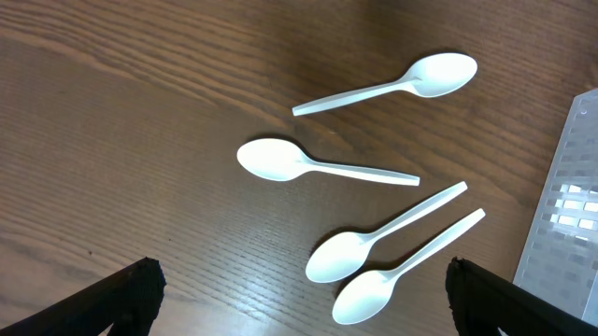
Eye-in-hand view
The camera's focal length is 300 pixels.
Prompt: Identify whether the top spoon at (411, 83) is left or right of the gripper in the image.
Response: Right

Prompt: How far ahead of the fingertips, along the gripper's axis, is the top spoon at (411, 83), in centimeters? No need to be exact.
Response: 22 cm

